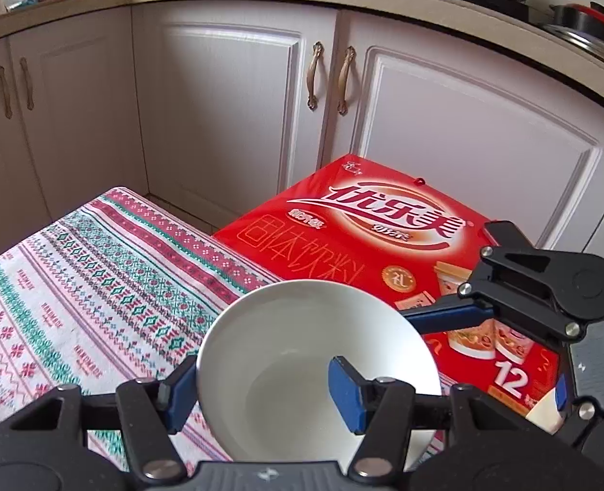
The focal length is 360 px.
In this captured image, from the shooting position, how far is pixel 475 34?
43.4 centimetres

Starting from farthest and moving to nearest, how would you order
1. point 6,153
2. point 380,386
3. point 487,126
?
1. point 6,153
2. point 487,126
3. point 380,386

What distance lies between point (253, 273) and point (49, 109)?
2.643ft

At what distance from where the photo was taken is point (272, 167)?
84.3 centimetres

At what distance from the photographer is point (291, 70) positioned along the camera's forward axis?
67.9 centimetres

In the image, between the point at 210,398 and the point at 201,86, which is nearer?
the point at 210,398

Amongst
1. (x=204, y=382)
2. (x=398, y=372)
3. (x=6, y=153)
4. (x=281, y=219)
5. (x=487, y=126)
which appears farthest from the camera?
(x=6, y=153)

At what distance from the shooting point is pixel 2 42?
0.505 metres

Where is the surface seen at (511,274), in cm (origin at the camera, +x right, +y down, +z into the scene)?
(11.0, 1.3, 16.6)

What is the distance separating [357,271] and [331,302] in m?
0.205

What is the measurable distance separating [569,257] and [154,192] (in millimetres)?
1233

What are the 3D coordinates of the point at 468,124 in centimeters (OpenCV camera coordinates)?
(29.8, -21.9, 56.9)

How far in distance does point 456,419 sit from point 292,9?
2.379 ft

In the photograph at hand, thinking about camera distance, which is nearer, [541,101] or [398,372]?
[398,372]

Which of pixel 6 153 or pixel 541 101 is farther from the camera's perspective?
pixel 6 153

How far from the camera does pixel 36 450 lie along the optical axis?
47 millimetres

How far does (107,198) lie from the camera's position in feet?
1.394

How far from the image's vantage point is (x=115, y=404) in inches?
3.40

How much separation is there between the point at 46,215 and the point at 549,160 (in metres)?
1.215

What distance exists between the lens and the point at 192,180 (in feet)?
3.408

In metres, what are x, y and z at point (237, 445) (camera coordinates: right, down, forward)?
(-0.026, 0.085, 0.134)

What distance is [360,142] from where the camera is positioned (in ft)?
2.325

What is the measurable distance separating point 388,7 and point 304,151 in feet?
1.217
